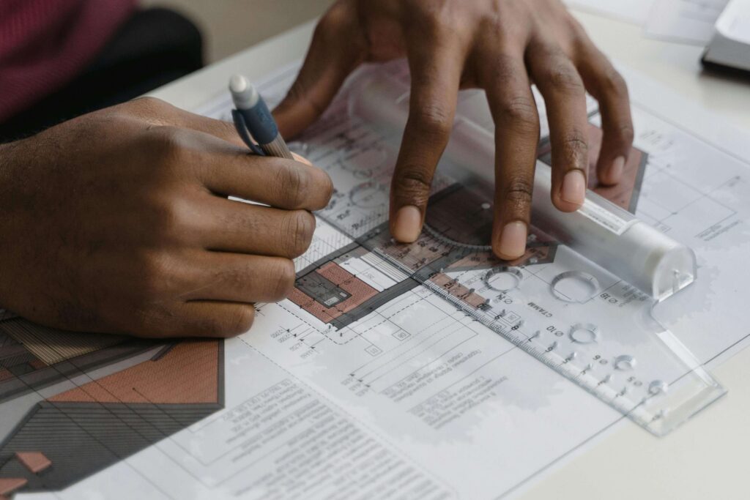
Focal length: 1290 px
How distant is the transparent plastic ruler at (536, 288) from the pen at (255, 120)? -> 0.146 meters
